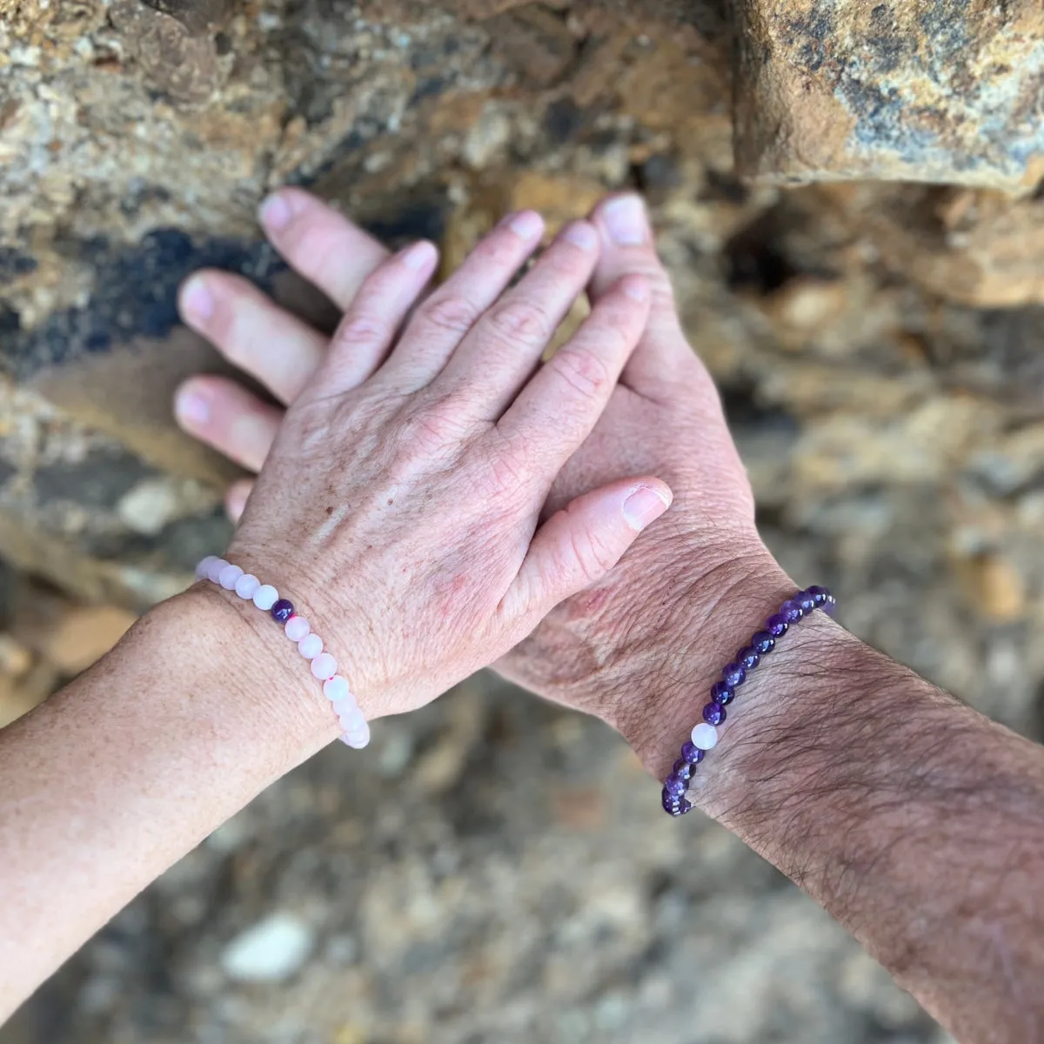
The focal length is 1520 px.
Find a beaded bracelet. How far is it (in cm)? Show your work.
Pixel: (727, 693)
Edges: (663, 808), (811, 586)
Size in pixels = √((811 - 663)² + (808 - 586)²) = 267 px
Real size ≈ 6.9 cm
Depth = focal length · real size / size in pixels = 1520 · 6.9 / 267 = 39.3 cm
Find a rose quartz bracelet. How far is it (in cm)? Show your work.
Pixel: (297, 636)
Edges: (213, 554), (367, 742)
Size in pixels = √((367 - 213)² + (742 - 554)²) = 243 px
Real size ≈ 6.3 cm
Depth = focal length · real size / size in pixels = 1520 · 6.3 / 243 = 39.4 cm
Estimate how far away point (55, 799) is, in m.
0.354
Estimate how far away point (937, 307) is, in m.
0.539
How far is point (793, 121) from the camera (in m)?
0.402
